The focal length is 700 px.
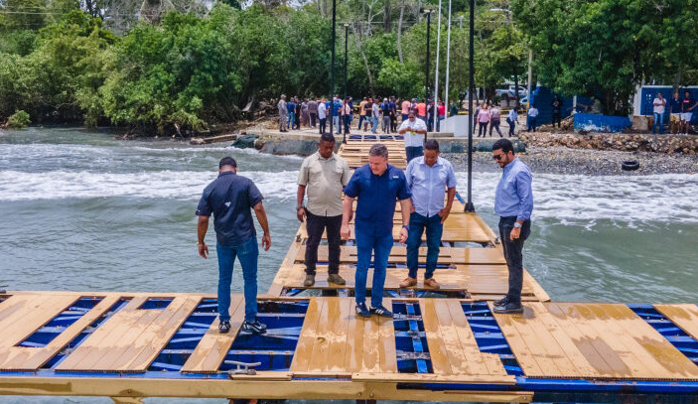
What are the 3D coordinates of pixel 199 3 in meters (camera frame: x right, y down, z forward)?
(-14.06, -18.63, 65.27)

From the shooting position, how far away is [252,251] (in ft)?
21.3

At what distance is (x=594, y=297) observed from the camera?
1174 cm

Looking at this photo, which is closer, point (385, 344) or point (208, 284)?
point (385, 344)

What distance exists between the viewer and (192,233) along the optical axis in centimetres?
1668

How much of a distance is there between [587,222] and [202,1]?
2171 inches

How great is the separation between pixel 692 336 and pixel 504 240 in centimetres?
196

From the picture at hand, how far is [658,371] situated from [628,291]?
6.73m

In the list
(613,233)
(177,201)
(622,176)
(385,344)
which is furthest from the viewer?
(622,176)

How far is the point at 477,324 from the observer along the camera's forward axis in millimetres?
7082

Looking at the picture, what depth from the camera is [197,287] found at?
12172mm

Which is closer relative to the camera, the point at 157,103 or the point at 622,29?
the point at 622,29

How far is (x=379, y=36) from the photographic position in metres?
55.0

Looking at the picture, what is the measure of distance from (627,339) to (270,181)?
19.2m

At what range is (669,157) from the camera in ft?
87.8

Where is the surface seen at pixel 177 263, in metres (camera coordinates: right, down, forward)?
(-3.42, 1.22, 13.82)

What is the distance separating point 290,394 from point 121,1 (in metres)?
72.0

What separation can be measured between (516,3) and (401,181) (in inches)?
1139

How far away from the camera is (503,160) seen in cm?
689

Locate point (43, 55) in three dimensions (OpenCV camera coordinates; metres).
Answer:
(-23.17, -11.13, 52.59)

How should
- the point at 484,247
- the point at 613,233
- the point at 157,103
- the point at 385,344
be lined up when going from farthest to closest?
the point at 157,103 > the point at 613,233 > the point at 484,247 > the point at 385,344

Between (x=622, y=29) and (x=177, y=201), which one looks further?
(x=622, y=29)

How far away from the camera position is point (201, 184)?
79.7 feet
